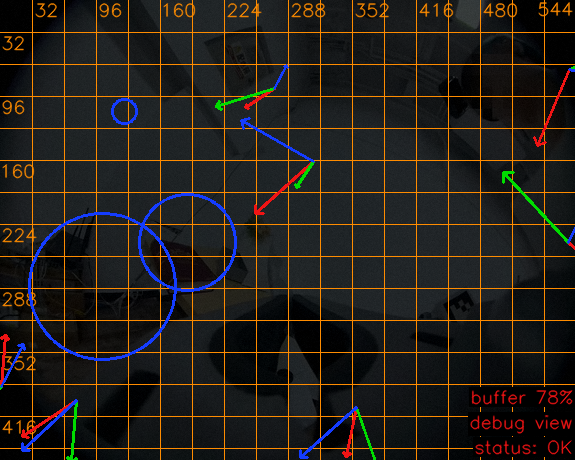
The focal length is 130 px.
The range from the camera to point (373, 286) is 69.7 centimetres.
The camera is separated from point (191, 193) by 86.7 centimetres.
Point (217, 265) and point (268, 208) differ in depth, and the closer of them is point (217, 265).
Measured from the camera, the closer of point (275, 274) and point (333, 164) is point (275, 274).
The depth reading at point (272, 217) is 94.3 centimetres.
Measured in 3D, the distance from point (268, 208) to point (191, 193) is 59.7 centimetres.
